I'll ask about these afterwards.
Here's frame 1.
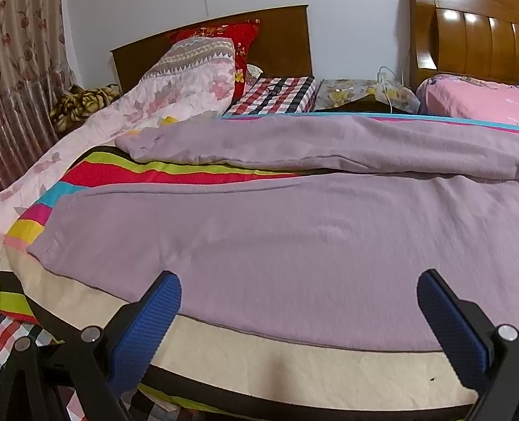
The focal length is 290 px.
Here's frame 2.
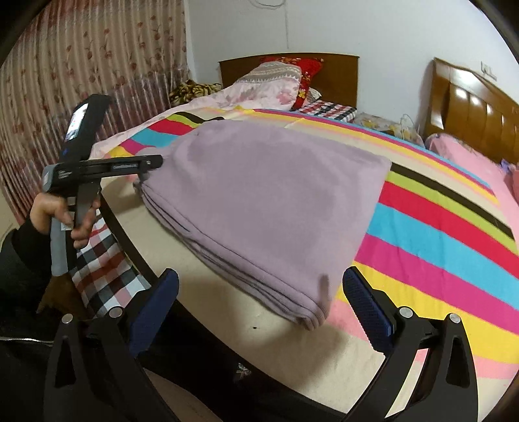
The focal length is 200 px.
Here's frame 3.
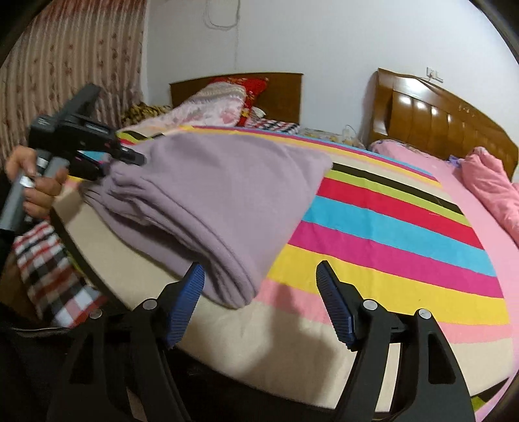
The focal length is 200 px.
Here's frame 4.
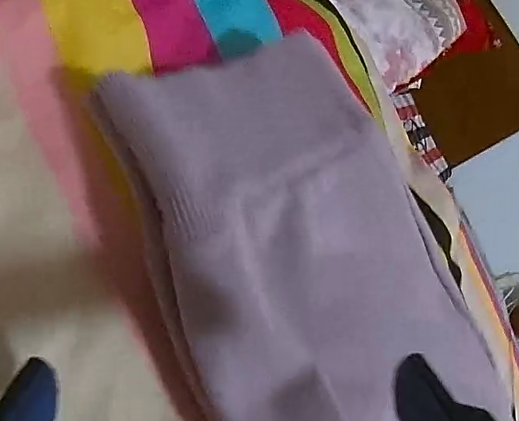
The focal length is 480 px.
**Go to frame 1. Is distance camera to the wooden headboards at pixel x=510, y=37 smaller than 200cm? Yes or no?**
yes

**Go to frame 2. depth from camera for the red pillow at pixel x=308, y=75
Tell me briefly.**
Somewhere near 121.5cm.

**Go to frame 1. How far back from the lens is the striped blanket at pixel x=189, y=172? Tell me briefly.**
The depth is 46.6cm.

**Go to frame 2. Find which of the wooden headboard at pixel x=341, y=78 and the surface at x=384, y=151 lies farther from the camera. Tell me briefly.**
The wooden headboard at pixel x=341, y=78 sits farther back.

